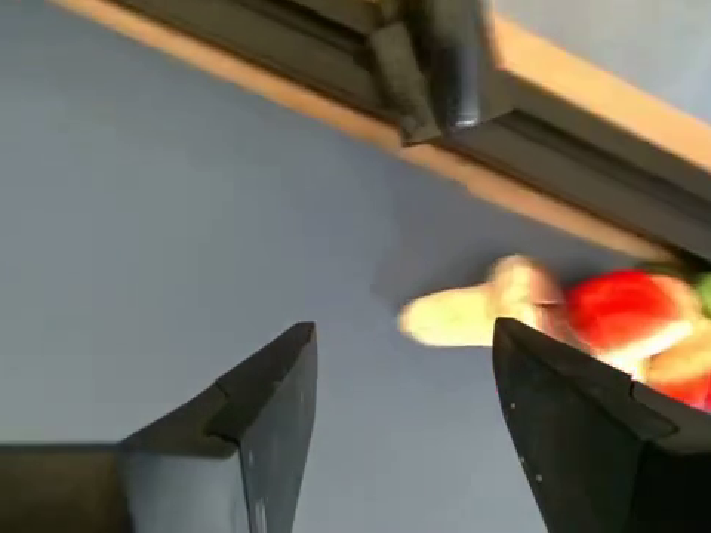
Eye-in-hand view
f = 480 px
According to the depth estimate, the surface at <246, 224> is 136 millimetres from the camera.
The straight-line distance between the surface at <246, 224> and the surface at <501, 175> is 73 millimetres.
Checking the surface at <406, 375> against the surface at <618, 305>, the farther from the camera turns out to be the surface at <406, 375>.
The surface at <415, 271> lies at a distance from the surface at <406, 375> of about 33 millimetres.
